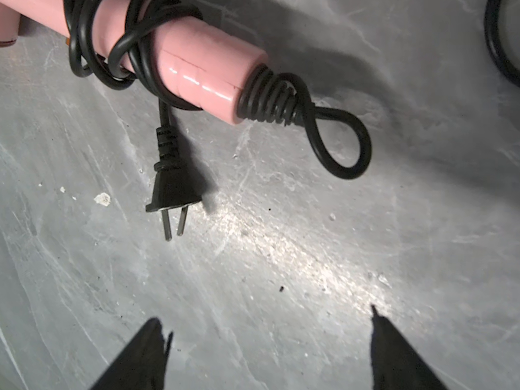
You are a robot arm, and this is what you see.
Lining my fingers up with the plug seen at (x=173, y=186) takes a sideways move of 5cm to the left.
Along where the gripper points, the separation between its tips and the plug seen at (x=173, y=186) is 9cm.
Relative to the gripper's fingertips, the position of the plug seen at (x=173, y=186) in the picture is higher.
